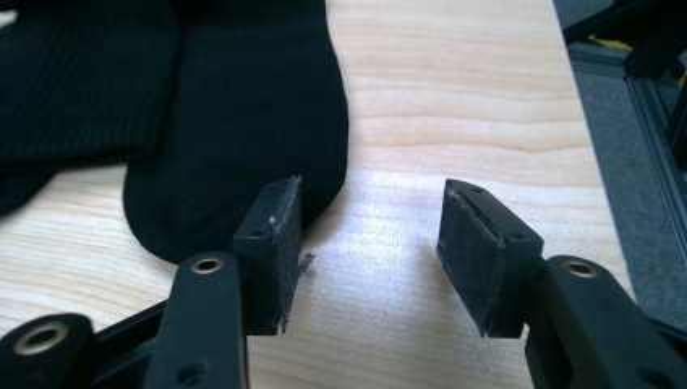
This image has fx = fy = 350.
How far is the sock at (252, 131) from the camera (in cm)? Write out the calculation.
True size ≈ 7.1 cm
Opposite edges: (166, 131), (347, 131)
Size in the image = 347 - 166 = 181 px
Distance = focal length * true size / size in the image = 350 * 7.1 / 181 = 13.7 cm
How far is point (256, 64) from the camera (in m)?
0.16
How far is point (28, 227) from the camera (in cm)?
11.8
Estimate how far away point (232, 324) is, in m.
0.05
